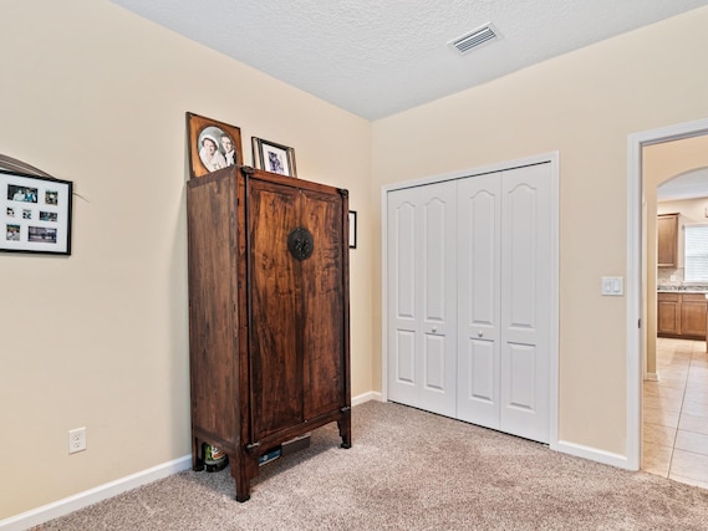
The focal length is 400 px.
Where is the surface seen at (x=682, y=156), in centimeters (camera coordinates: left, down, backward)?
(-346, -115, -407)

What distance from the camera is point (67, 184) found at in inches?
80.8

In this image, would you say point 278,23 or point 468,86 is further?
point 468,86

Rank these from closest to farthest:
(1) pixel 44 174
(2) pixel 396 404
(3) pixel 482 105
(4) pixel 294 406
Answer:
(1) pixel 44 174 → (4) pixel 294 406 → (3) pixel 482 105 → (2) pixel 396 404

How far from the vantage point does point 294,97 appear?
3.14m

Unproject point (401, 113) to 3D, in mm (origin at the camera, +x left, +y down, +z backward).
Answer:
(-427, -1360, -3555)

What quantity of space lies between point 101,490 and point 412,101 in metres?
3.36

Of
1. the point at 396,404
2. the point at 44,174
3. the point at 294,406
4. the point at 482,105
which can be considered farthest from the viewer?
the point at 396,404

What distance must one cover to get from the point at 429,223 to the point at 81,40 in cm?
253

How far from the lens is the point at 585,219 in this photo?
8.27ft

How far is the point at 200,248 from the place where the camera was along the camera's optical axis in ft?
7.82

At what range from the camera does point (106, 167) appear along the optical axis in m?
2.20

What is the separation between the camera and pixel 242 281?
85.0 inches

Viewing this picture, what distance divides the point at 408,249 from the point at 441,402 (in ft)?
4.33

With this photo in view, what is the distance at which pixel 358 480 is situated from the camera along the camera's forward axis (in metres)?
2.31

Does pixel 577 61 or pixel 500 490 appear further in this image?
pixel 577 61

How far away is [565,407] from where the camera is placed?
2.60m

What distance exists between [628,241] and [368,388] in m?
2.44

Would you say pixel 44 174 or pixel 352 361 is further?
pixel 352 361

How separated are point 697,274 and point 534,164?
6.78m

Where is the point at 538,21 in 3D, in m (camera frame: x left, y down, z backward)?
(-1.07, -1.41, -2.27)

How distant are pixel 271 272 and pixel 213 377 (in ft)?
2.23

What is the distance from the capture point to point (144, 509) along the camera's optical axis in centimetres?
208
